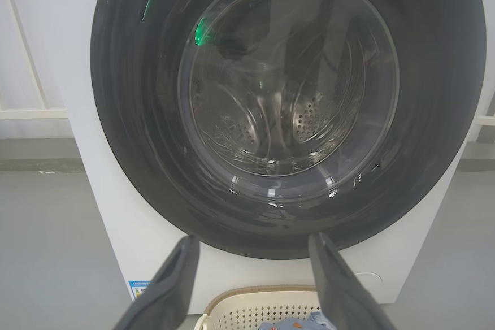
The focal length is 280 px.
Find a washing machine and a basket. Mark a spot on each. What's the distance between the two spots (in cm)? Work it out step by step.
Washing machine: pixel (270, 110), depth: about 44.0 cm
Basket: pixel (246, 307), depth: about 52.4 cm
Offset across the image: about 34.5 cm
Depth offset = 52.4 - 44.0 = 8.4 cm
Straight-line distance = sqrt(offset across the image^2 + depth offset^2) = sqrt(34.5^2 + 8.4^2) = 35.5 cm
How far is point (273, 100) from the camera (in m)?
0.432
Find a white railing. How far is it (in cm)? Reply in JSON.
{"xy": [2, 113], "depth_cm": 102.0}
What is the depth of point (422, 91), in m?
0.352
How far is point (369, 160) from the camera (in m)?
0.420
